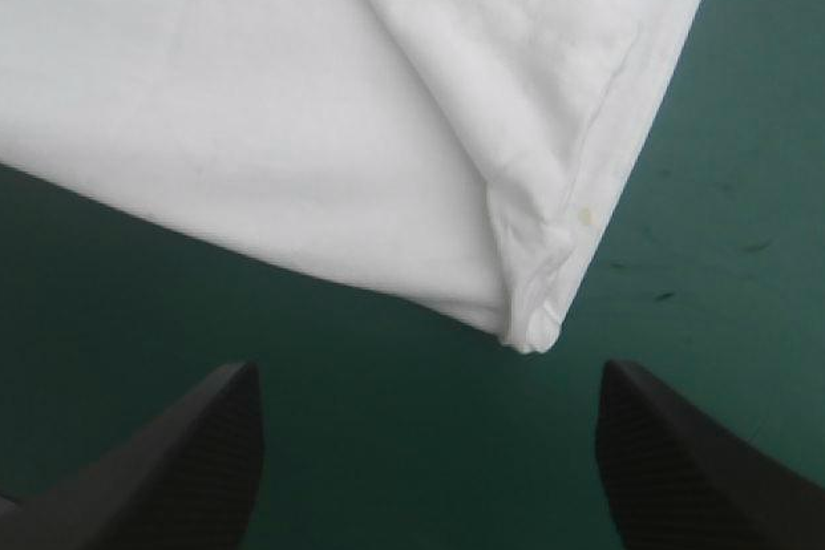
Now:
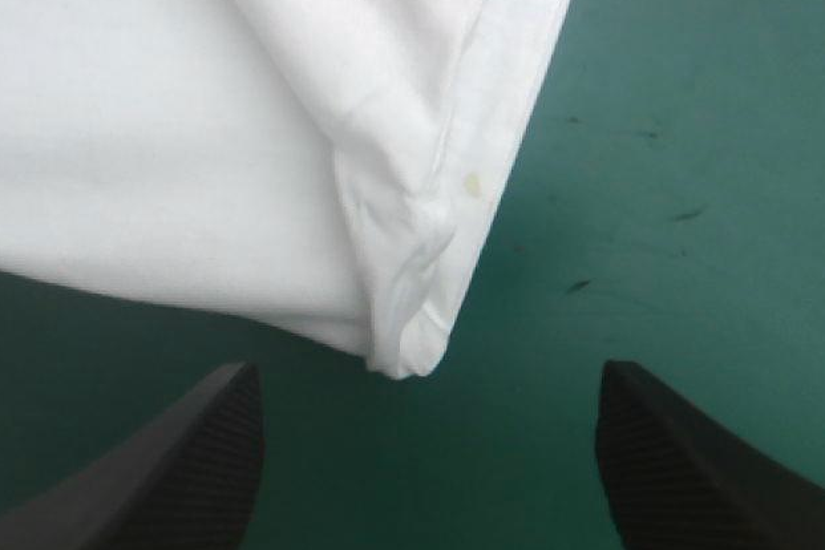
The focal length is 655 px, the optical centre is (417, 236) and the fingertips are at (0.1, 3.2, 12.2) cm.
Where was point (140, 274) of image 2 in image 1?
[346, 265]
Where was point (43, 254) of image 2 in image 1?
[281, 248]
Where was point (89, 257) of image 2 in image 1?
[314, 252]
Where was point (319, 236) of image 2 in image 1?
[475, 246]
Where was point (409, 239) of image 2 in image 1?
[542, 253]
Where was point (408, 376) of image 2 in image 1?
[531, 352]
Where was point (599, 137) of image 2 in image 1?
[686, 186]
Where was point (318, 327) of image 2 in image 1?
[465, 311]
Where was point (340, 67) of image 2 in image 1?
[501, 134]
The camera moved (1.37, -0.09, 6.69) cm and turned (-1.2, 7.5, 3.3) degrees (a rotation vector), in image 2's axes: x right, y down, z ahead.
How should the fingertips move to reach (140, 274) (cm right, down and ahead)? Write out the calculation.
Same point in image 1: (346, 265)
Lens distortion: small
With the camera's turn undone = (346, 265) rotated by (1.2, -7.5, -3.3) degrees = (259, 258)
Parallax in x = 259 - 140 = 119 px
Pixels from centre = 259 - 417 = -158 px
Depth = (focal length * move right - pixels from centre * move ahead) / parallax = (655 * 1.37 - (-158) * 6.69) / 119 = (897.35 - (-1057.02)) / 119 = 1954.37 / 119 = 16.4 cm
Right of the camera = (x - centre x) * depth / focal length = (140 - 417) * 16.4 / 655 = -6.9 cm
Down from the camera = (y - centre y) * depth / focal length = (274 - 236) * 16.4 / 655 = 1.0 cm
From the fingertips = (right, down, depth) - fingertips = (-6.9, 1.0, 16.4) - (0.1, 3.2, 12.2) = (-7.0, -2.2, 4.2) cm
Is that point where the fingertips would close? no
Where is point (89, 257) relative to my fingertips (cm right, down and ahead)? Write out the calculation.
Same point in image 1: (314, 252)
Lens distortion: small
With the camera's turn undone = (314, 252) rotated by (1.2, -7.5, -3.3) degrees = (225, 247)
Parallax in x = 225 - 89 = 136 px
Pixels from centre = 225 - 417 = -192 px
Depth = (focal length * move right - pixels from centre * move ahead) / parallax = (655 * 1.37 - (-192) * 6.69) / 136 = (897.35 - (-1284.48)) / 136 = 2181.83 / 136 = 16.0 cm
Right of the camera = (x - centre x) * depth / focal length = (89 - 417) * 16.0 / 655 = -8.0 cm
Down from the camera = (y - centre y) * depth / focal length = (257 - 236) * 16.0 / 655 = 0.5 cm
From the fingertips = (right, down, depth) - fingertips = (-8.0, 0.5, 16.0) - (0.1, 3.2, 12.2) = (-8.1, -2.7, 3.8) cm
Is that point where the fingertips would close? no
